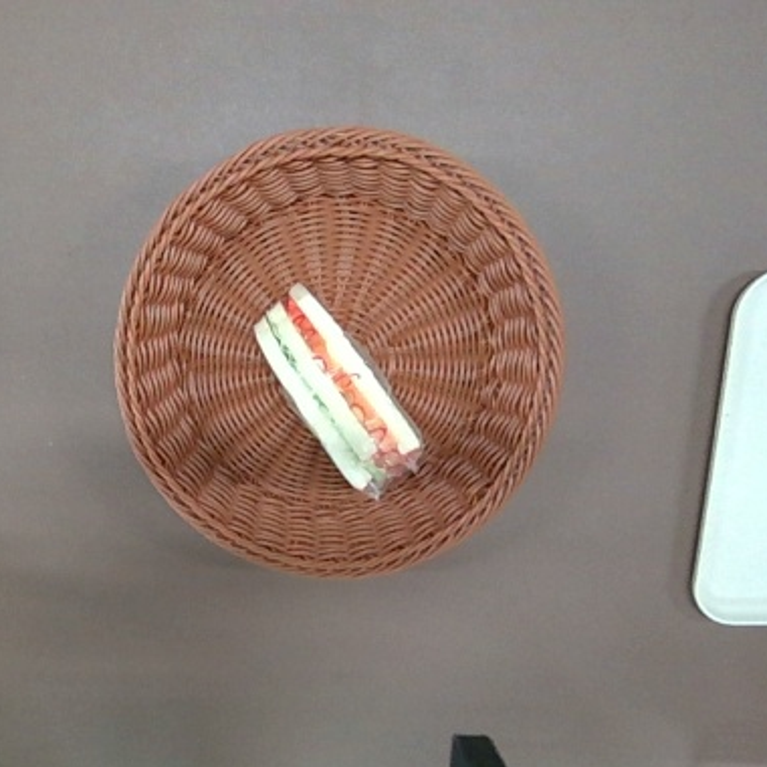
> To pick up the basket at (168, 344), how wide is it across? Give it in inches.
Somewhere near 11.4in.
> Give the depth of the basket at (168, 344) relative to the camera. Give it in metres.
It's 0.543m away.
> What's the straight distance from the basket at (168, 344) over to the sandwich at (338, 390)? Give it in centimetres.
Approximately 13.6cm.
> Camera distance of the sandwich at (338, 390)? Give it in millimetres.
The sandwich at (338, 390) sits about 480mm away.
